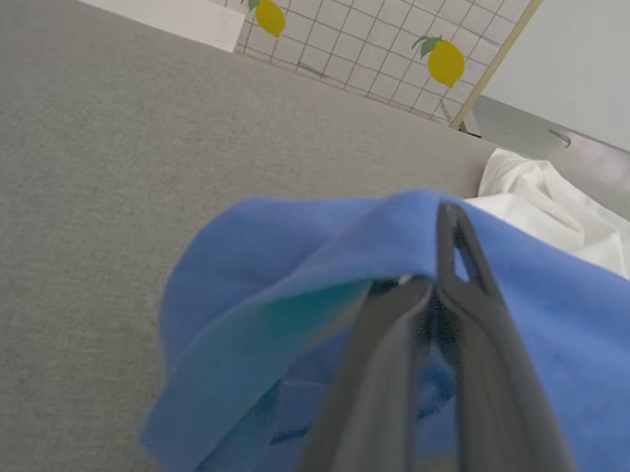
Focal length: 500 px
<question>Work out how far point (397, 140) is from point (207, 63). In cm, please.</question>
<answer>15.8 centimetres</answer>
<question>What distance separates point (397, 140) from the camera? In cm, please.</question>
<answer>39.8 centimetres</answer>
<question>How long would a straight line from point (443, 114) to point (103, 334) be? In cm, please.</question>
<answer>89.2 centimetres</answer>
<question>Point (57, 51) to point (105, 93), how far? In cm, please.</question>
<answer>4.8 centimetres</answer>
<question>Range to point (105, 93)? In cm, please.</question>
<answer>32.2 centimetres</answer>
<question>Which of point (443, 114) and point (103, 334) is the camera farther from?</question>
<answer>point (443, 114)</answer>
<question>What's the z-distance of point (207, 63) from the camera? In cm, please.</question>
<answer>38.4 centimetres</answer>
